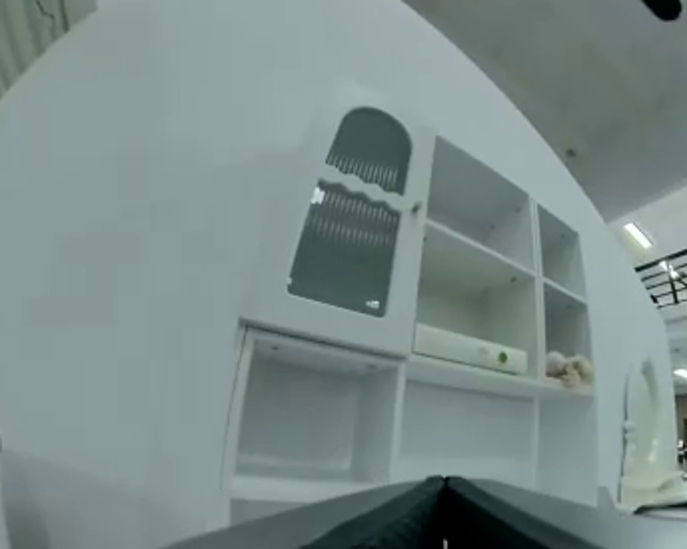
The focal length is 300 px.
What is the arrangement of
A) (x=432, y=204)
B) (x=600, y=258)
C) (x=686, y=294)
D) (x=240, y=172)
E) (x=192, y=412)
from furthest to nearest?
(x=686, y=294) → (x=600, y=258) → (x=432, y=204) → (x=240, y=172) → (x=192, y=412)

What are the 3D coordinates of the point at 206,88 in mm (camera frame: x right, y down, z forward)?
(-451, -579, 917)

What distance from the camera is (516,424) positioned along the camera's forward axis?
2.602 feet

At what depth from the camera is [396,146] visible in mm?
727

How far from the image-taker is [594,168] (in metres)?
4.043

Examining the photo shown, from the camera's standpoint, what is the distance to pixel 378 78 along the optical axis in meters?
1.180

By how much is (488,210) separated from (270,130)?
742mm

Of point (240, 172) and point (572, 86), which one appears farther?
point (572, 86)

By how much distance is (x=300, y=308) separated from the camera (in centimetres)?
51.3

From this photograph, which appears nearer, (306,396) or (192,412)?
(192,412)

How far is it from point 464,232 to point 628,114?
16.576 ft

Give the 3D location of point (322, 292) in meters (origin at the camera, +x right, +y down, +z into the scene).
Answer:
(-0.037, 0.030, 0.534)

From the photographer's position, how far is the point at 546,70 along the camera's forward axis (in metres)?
3.441

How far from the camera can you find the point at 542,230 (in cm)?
95.4

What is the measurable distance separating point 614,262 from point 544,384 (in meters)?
1.620

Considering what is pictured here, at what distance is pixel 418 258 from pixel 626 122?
553.8cm

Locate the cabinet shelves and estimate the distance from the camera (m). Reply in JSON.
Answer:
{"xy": [398, 396], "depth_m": 0.508}

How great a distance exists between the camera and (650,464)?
0.850 metres
